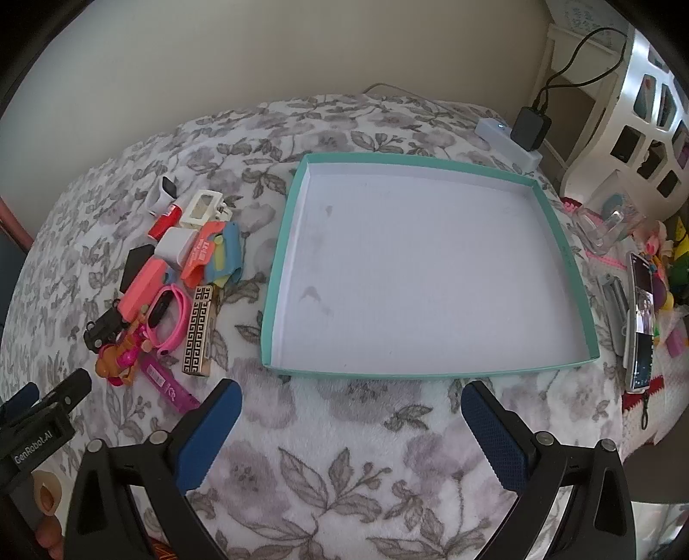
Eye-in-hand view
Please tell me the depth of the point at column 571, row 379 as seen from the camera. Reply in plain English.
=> Roughly 18.1 cm.
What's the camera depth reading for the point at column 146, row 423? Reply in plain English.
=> That's 17.4 cm.
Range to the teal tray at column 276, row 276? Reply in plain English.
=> 20.4 cm, roughly.
